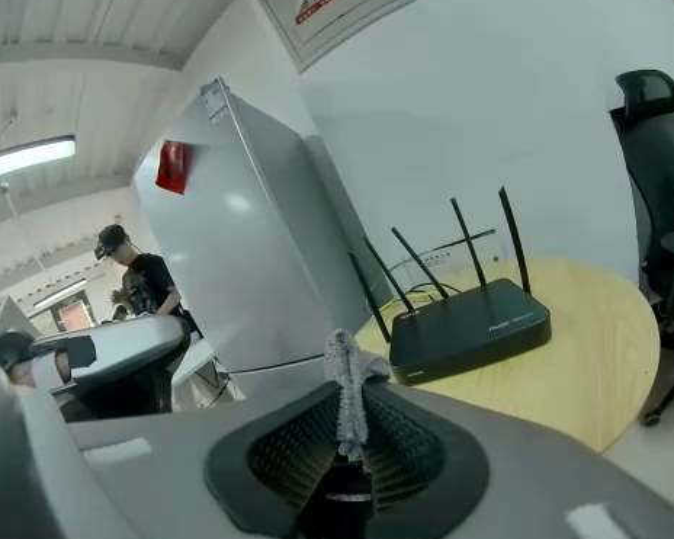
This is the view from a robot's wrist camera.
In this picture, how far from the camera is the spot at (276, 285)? 52.7 cm
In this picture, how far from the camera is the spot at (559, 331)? 20.1 cm
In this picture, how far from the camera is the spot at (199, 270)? 58.8 cm
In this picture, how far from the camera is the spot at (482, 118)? 43.2 cm
